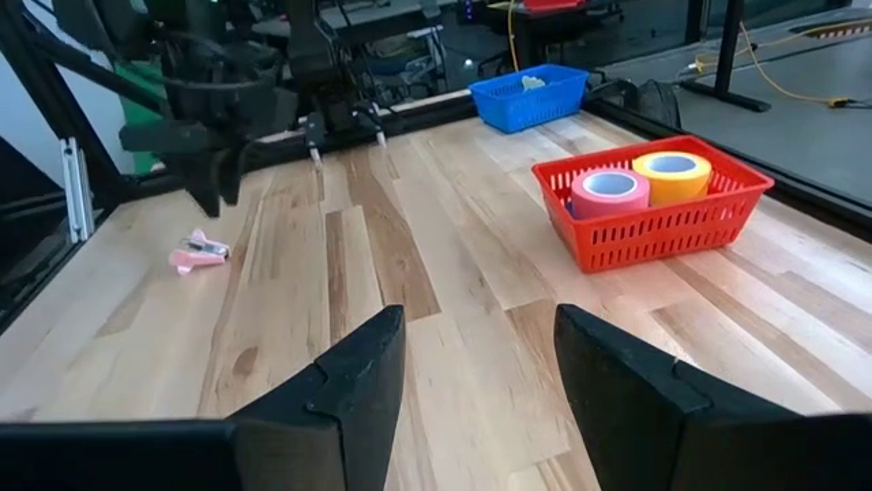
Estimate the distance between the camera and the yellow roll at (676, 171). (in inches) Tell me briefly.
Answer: The camera is 14 in from the yellow roll at (676, 171).
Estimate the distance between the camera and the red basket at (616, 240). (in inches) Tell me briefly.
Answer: The camera is 13 in from the red basket at (616, 240).
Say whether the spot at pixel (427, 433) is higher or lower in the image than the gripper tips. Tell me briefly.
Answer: In the image, the spot at pixel (427, 433) appears lower than the gripper tips.
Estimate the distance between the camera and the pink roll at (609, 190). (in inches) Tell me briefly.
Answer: The camera is 14 in from the pink roll at (609, 190).
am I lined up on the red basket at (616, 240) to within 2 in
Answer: Nope.
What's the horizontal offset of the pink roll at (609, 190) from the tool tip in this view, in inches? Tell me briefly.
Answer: My estimate is 5 in to the right.
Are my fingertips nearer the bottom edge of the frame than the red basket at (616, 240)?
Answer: Yep.
